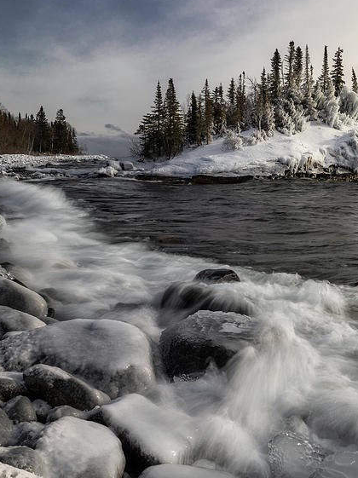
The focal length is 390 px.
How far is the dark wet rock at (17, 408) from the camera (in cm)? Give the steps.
Opposite edges: (2, 408), (35, 408)
Actual span ≈ 19.6 cm
Span in pixels = 35 - 2 = 33 px
Distance = focal length · actual span / span in pixels = 390 · 19.6 / 33 = 231.6 cm
